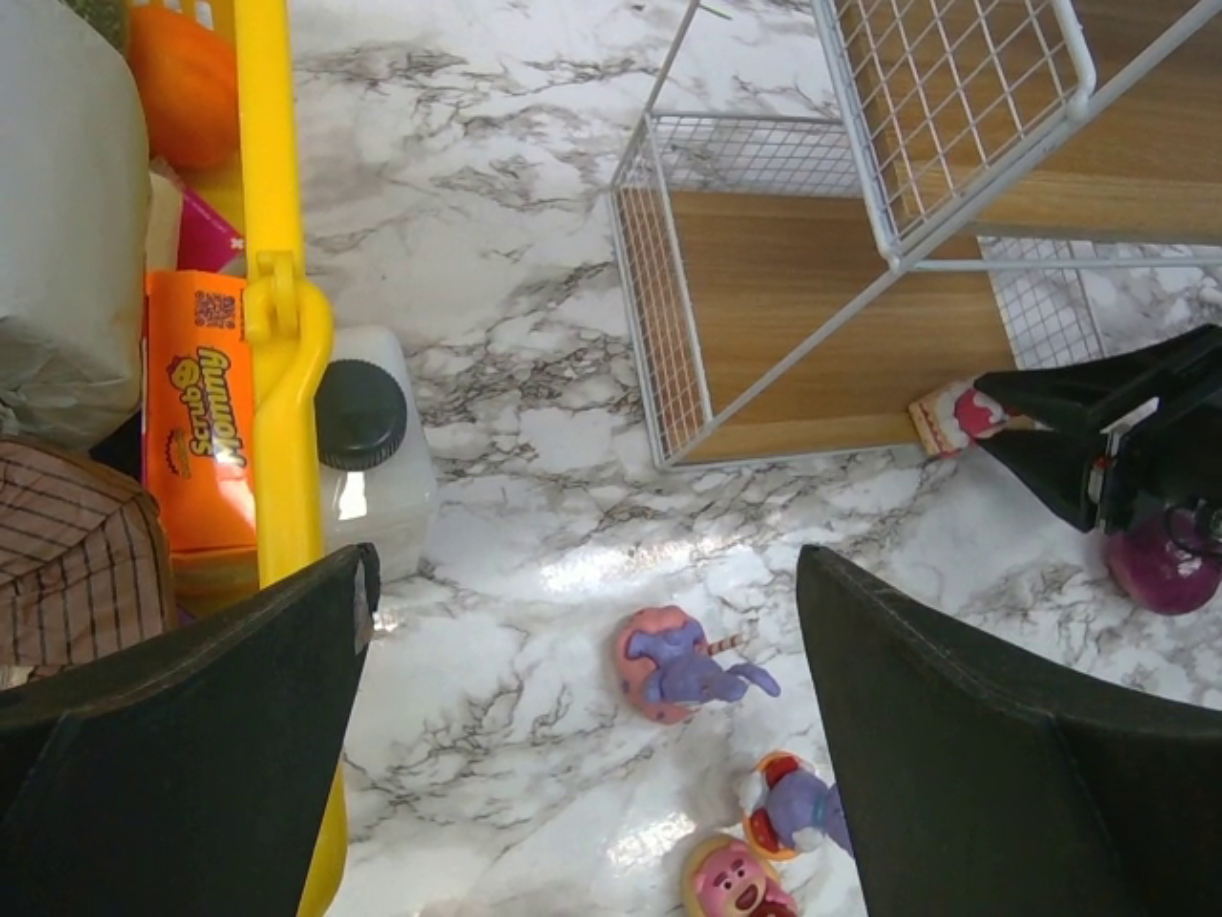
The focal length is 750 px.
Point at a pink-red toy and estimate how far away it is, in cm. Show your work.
Position in the image: (728, 879)
Opposite edges: (682, 875), (776, 875)
Apparent size = 776 - 682 = 94 px
Real size ≈ 5.0 cm
Distance from the camera = focal length × real size / apparent size = 750 × 5.0 / 94 = 39.9 cm
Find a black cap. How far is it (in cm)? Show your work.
Position in the image: (358, 402)
Opposite edges: (361, 362), (361, 470)
Apparent size = 470 - 362 = 108 px
Real size ≈ 3.6 cm
Distance from the camera = focal length × real size / apparent size = 750 × 3.6 / 108 = 25.0 cm
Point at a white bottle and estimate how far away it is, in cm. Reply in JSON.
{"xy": [379, 482], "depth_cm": 25.6}
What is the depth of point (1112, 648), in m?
0.527
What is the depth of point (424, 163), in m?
0.476
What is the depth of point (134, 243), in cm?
23.6
